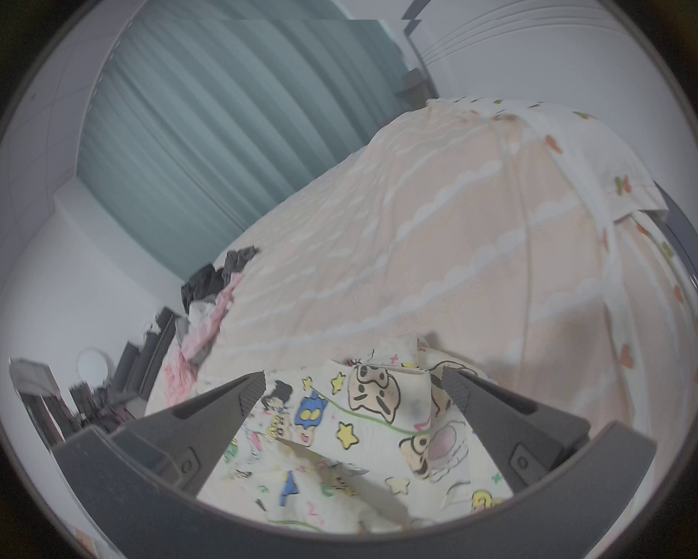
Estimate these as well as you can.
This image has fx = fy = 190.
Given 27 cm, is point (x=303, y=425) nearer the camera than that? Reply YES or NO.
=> YES
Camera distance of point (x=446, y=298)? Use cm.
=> 15.6 cm
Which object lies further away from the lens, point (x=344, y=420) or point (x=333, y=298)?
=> point (x=333, y=298)
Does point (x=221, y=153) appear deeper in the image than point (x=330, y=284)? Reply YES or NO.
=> YES
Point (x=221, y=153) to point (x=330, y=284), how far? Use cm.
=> 154.0 cm
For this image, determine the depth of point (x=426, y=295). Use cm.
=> 17.1 cm
